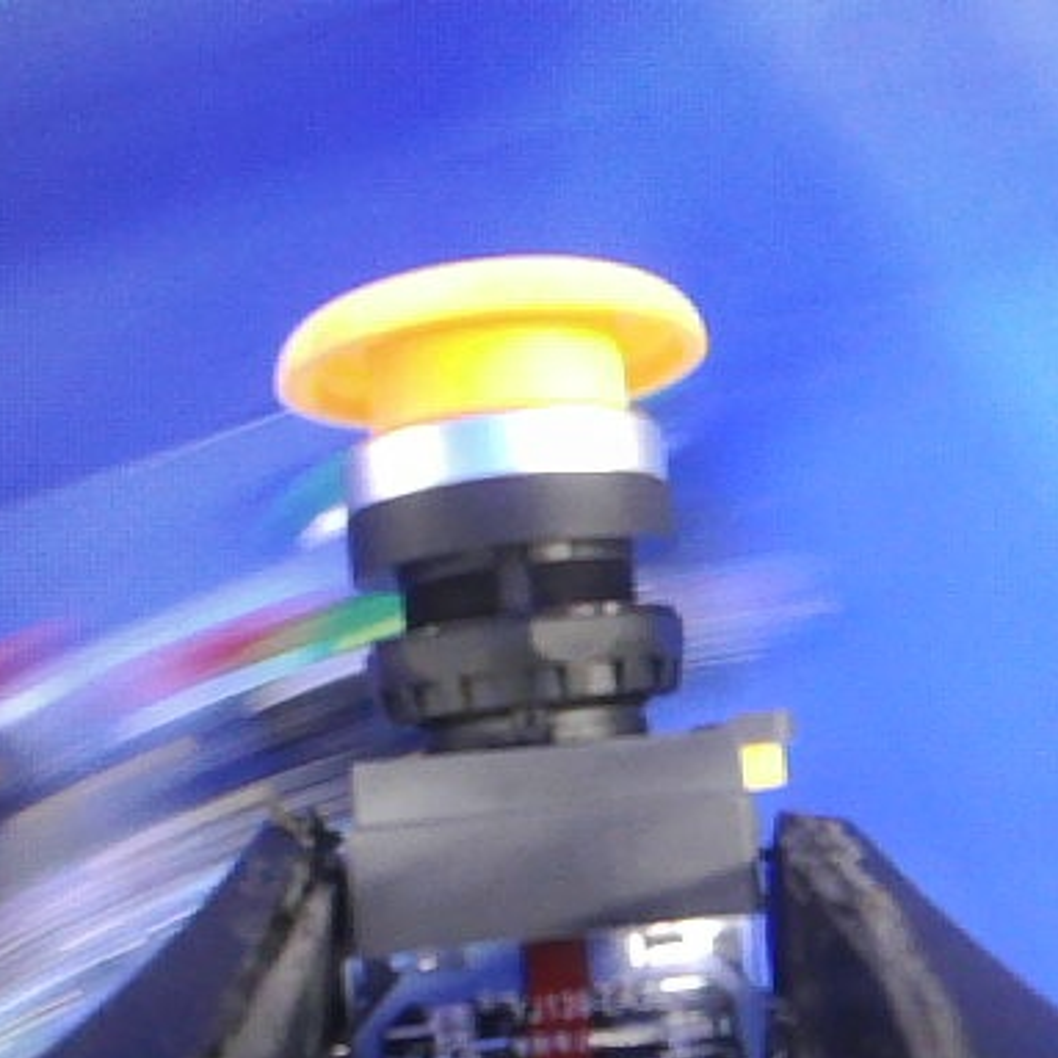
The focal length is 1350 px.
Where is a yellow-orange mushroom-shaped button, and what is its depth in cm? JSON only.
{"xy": [484, 332], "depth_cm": 10.8}
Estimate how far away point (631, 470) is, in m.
0.112
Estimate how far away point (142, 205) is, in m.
0.300
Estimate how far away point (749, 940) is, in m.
0.108
